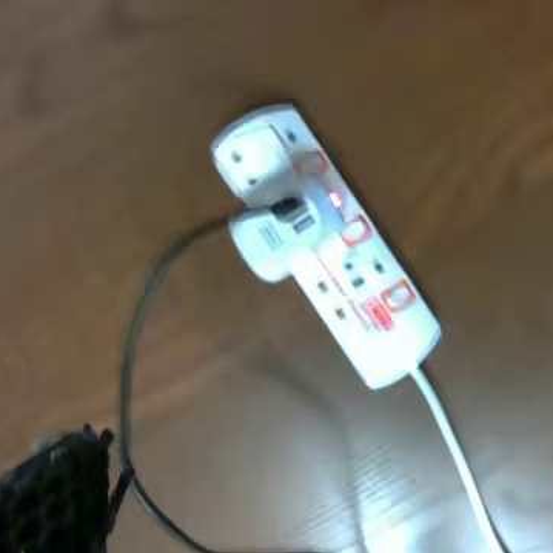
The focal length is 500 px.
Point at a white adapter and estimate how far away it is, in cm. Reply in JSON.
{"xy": [322, 245], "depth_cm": 32.3}
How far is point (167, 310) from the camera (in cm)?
38.7
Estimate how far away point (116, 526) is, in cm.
40.1
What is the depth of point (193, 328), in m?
0.386
